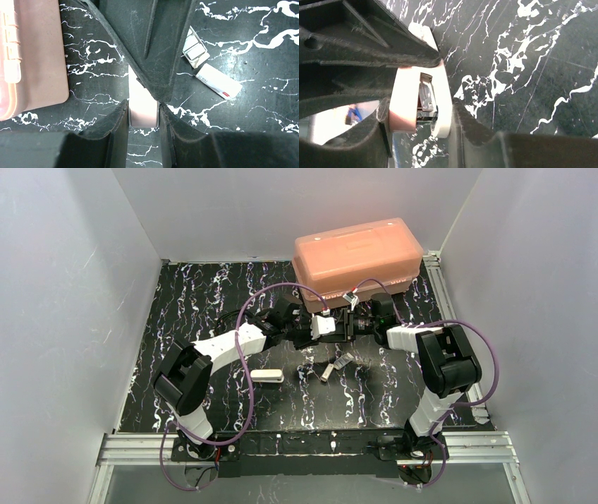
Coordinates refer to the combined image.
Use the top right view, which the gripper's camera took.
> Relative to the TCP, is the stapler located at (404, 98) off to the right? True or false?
false
